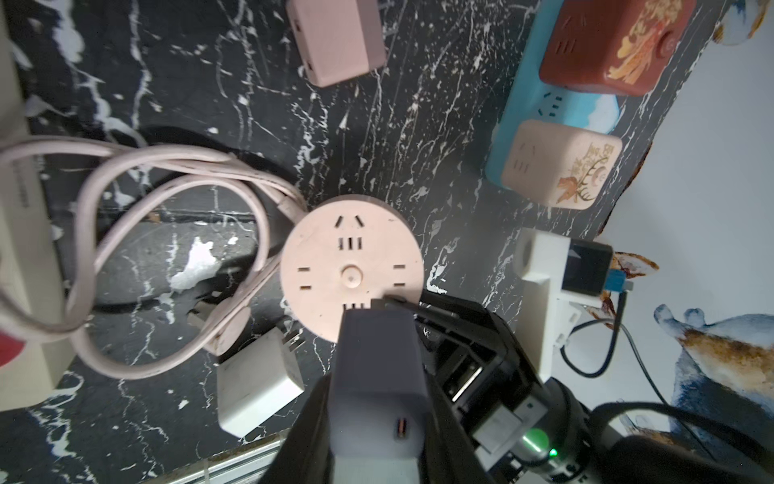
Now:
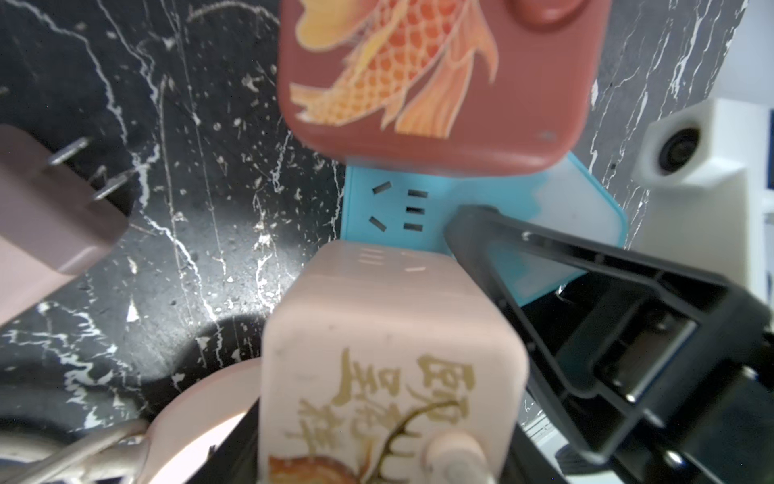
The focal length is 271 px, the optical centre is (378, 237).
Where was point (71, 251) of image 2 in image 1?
[374, 57]
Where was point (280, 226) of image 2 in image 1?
[424, 102]
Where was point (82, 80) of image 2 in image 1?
out of view
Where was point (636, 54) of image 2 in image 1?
hidden
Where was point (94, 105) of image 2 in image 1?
out of view
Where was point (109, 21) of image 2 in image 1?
out of view
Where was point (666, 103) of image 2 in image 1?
[630, 120]
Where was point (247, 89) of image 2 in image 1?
[440, 10]
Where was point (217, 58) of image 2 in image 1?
out of view
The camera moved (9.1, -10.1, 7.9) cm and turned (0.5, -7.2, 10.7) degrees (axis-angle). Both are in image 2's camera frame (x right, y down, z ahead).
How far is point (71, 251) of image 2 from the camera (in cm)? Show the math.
Same point in image 1: (374, 57)
Lens distortion: small, but non-square pixels can throw off triangulation
Depth ~ 8.1 cm
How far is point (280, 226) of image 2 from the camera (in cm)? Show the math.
Same point in image 1: (424, 102)
Lens distortion: small, but non-square pixels can throw off triangulation
Depth ~ 13.1 cm
